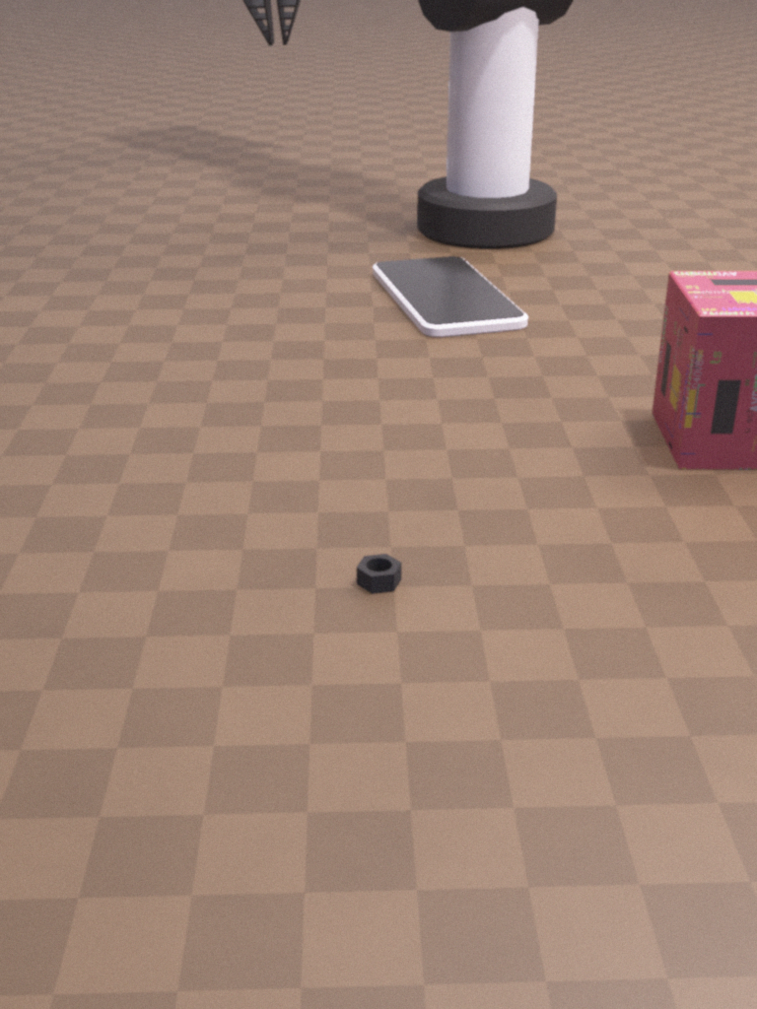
Answer this for the image: the nut near (x=378, y=573) closer to the camera than the phone near (x=448, y=297)?
A) No
B) Yes
Answer: B
How far is the nut near (x=378, y=573) located from the phone near (x=448, y=297)?
A) 0.349m
B) 0.748m
Answer: A
Please report the distance between the lens and the point at (x=698, y=437).
A) 0.541m
B) 0.316m
Answer: A
Could you check which is nearer to the camera, the point at (x=547, y=86) or the point at (x=692, y=300)?
A) the point at (x=547, y=86)
B) the point at (x=692, y=300)
Answer: B
